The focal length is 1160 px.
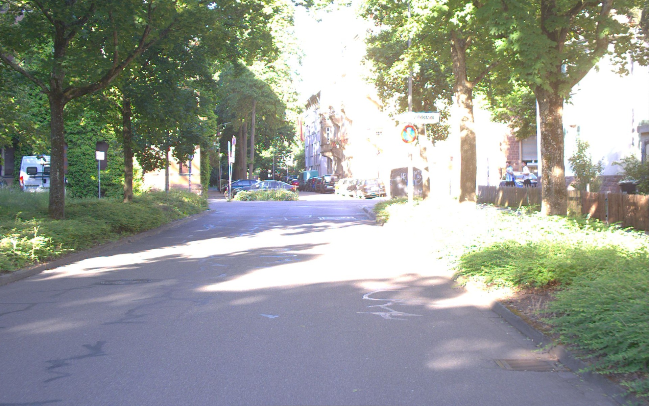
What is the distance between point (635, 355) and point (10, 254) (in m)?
13.2

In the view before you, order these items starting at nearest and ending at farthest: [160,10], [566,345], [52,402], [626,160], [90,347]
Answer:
[52,402] < [566,345] < [90,347] < [160,10] < [626,160]

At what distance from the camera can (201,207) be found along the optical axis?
46.7 m

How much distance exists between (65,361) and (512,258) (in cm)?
808

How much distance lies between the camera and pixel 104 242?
88.0 feet

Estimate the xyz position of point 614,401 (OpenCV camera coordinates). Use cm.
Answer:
(206, 142, 818)

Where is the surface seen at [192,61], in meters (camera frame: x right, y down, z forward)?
(-4.33, -4.53, 38.55)

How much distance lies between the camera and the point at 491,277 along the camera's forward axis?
16.2m

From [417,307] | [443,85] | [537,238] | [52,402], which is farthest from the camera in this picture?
[443,85]

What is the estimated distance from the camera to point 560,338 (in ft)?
34.7

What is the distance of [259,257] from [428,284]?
261 inches

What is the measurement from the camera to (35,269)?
19.8m

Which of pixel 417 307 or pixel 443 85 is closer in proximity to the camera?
pixel 417 307

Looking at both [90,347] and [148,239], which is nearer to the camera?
[90,347]

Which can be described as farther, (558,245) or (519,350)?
(558,245)

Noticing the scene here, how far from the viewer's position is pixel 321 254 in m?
24.0

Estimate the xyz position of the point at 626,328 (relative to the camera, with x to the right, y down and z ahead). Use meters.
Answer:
(2.32, 0.99, 8.86)

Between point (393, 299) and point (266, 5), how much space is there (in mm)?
17203

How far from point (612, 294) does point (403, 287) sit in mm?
6029

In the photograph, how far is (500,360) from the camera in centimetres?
1004

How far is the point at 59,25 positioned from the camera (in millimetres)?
31217

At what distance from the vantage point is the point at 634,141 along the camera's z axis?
1772 inches

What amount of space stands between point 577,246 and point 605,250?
38.1 inches
